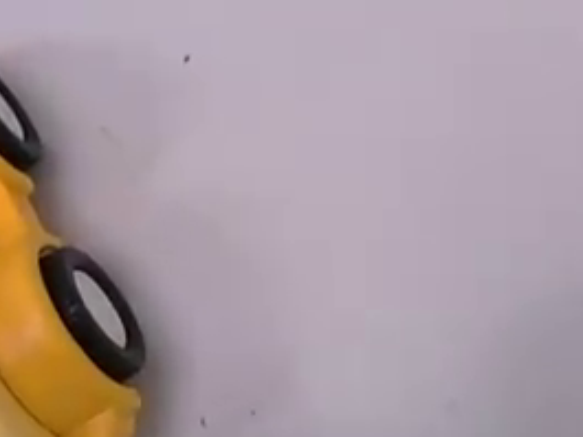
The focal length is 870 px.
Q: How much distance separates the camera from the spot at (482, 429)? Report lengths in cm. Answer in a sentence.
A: In camera coordinates, the spot at (482, 429) has a depth of 15.7cm.
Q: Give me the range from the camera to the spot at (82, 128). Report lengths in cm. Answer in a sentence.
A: The camera sees the spot at (82, 128) at a depth of 19.1cm.
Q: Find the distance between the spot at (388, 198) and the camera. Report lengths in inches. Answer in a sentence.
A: In camera coordinates, the spot at (388, 198) has a depth of 6.8in.
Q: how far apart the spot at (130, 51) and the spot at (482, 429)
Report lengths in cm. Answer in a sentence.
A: In the real scene, the spot at (130, 51) and the spot at (482, 429) are separated by 10.8cm, point to point.
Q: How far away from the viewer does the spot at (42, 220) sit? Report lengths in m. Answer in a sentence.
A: From the lens, the spot at (42, 220) is about 0.187m away.
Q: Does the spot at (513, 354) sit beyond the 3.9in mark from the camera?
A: yes
